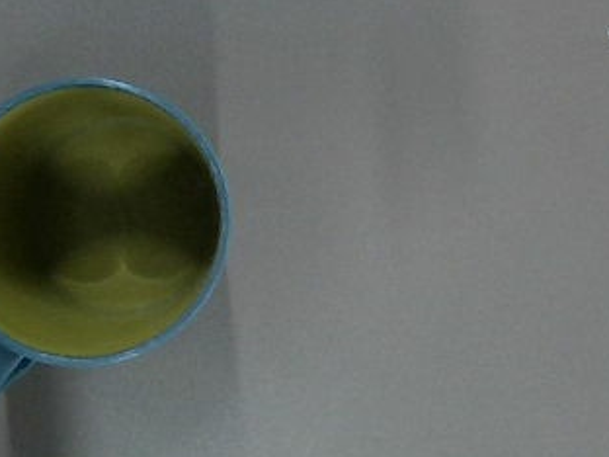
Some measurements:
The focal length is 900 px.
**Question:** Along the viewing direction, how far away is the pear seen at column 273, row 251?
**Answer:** I can't see the pear here.

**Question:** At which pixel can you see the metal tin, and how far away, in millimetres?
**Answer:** I can't spot any metal tin.

**Question:** What's the depth to pixel column 381, row 446?
**Answer:** That's 372 millimeters.

**Question:** How far off is pixel column 543, row 55 from pixel column 311, row 84?
**Answer:** ~97 millimeters

**Question:** Depth estimate for the slate-blue cup seen at column 86, row 223, please.
**Answer:** The depth is 355 millimeters.

